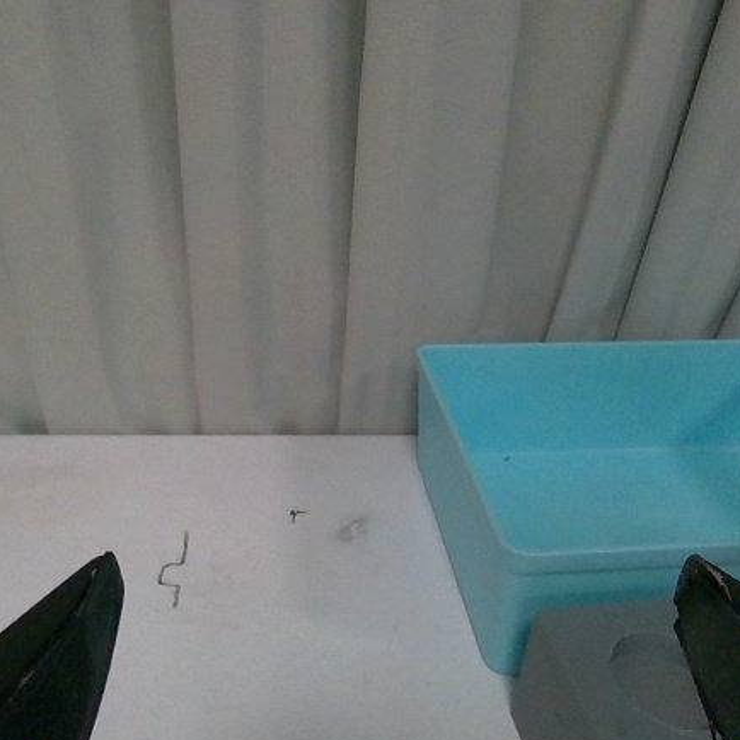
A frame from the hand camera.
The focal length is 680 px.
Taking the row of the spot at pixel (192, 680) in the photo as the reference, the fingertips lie above it.
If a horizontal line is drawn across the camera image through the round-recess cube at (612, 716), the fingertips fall above it.
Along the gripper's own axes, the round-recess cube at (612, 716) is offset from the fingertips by 4 inches right, 7 inches down and 4 inches forward.
